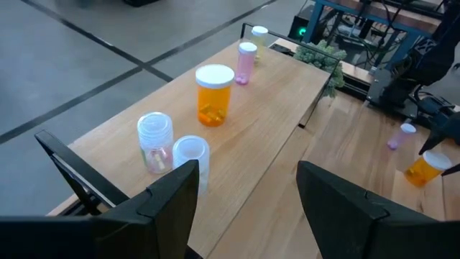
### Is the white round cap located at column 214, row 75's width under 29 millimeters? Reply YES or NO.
NO

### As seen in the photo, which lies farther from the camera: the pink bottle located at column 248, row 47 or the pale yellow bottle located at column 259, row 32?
the pale yellow bottle

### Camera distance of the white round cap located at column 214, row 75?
about 272 millimeters

